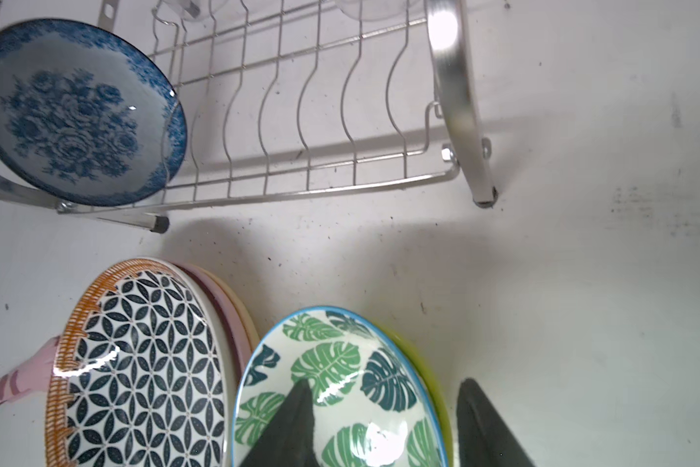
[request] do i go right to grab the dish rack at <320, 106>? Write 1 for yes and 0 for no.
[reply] 0
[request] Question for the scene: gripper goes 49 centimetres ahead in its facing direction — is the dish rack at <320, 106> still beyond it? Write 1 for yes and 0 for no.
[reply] 0
